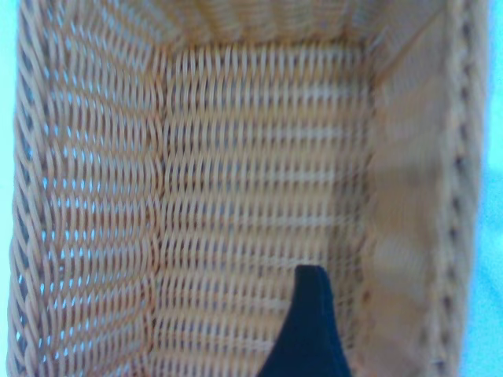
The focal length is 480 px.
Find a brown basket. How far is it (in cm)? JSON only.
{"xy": [251, 196], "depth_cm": 28.7}
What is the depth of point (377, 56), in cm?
26.4
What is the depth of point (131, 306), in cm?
28.4
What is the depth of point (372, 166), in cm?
27.1
